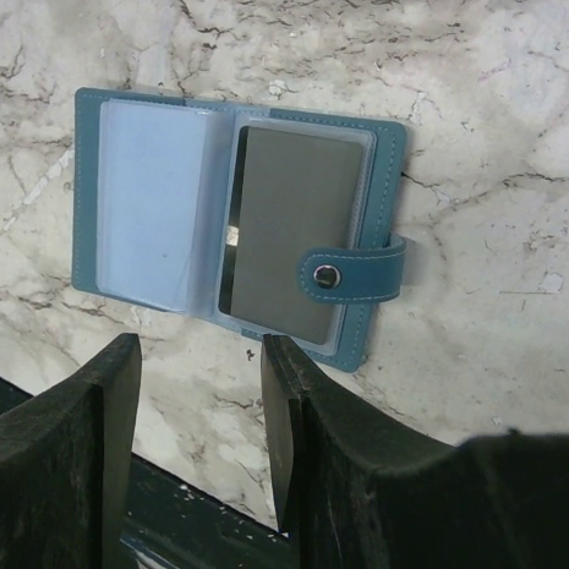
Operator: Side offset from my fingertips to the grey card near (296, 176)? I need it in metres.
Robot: Something like 0.036 metres right.
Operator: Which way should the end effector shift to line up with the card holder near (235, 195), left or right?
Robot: I'd say right.
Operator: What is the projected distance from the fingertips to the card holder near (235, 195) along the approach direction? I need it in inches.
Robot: Roughly 3.7 inches.
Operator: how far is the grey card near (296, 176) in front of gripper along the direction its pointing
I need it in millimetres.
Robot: 88 millimetres.
